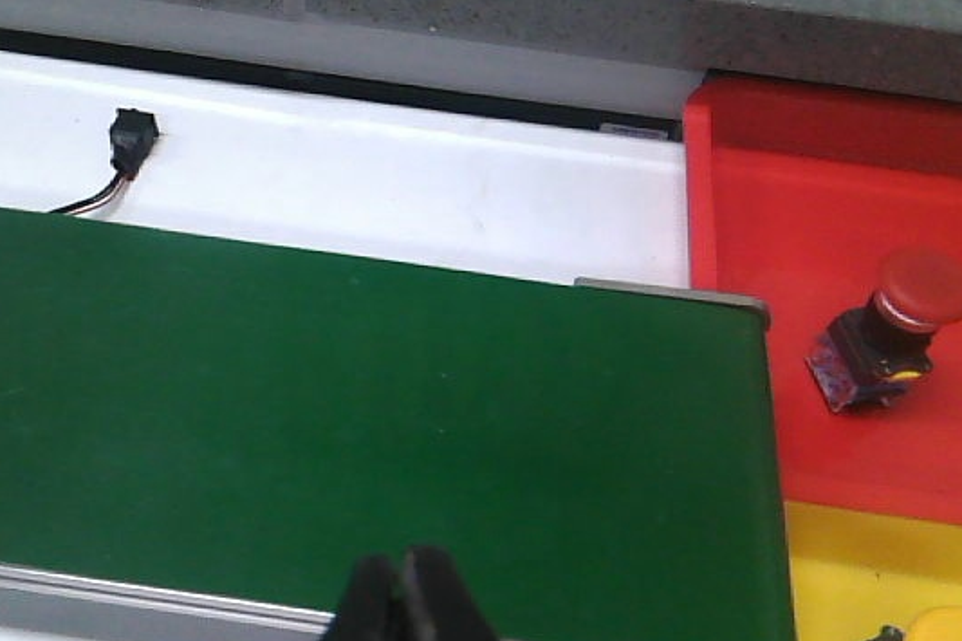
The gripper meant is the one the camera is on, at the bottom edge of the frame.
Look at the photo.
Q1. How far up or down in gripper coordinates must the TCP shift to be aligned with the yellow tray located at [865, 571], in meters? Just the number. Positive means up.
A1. -0.126

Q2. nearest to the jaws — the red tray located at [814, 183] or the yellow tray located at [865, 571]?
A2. yellow tray

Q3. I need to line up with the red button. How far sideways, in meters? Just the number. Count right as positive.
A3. 0.207

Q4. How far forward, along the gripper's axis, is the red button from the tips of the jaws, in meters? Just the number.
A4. 0.238

